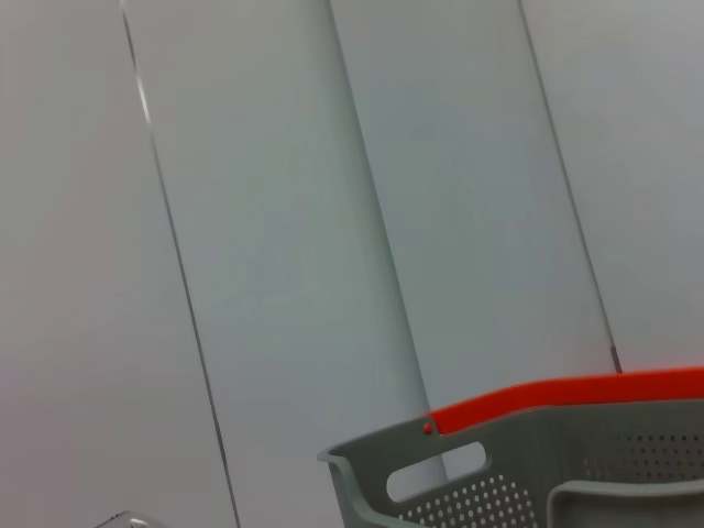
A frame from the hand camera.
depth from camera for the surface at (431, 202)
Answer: 797 mm
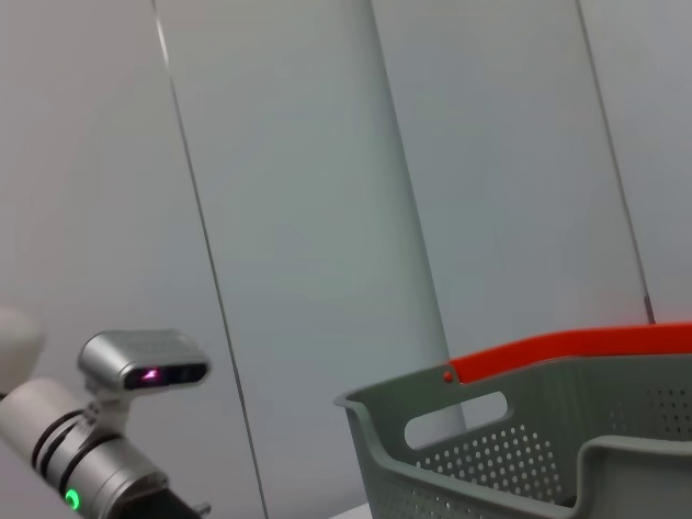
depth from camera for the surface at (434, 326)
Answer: 952 mm
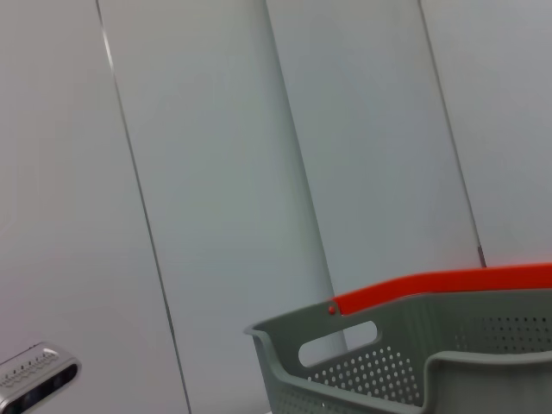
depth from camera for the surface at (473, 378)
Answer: 271 mm
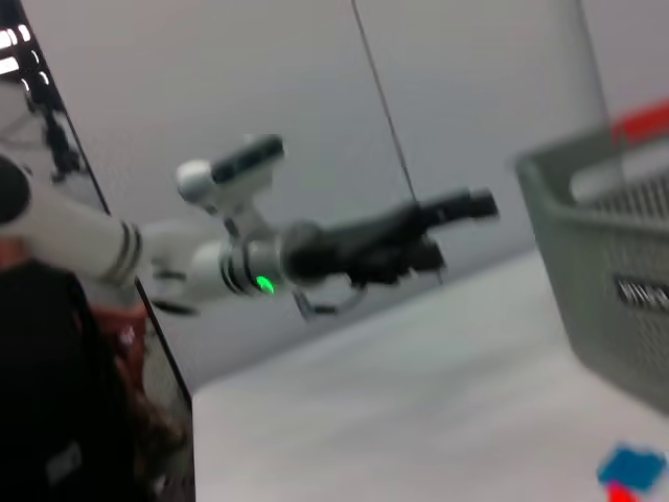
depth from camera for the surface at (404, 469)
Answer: 520 mm
